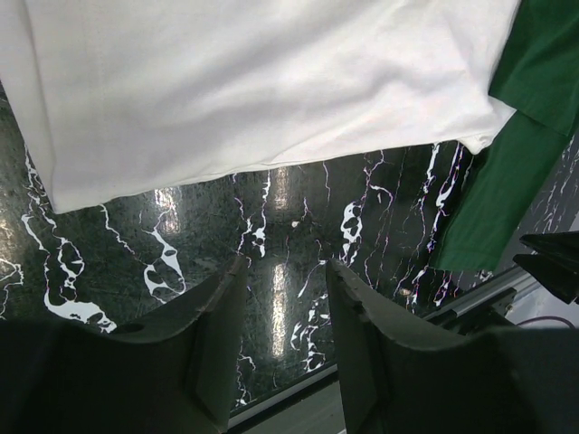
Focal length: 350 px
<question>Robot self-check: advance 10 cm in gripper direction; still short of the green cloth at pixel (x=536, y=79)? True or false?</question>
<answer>True</answer>
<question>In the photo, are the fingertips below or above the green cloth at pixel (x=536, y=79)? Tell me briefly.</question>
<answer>In the photo, the fingertips are below the green cloth at pixel (x=536, y=79).</answer>
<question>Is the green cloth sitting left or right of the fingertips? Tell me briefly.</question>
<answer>Right, as far as I can tell.</answer>
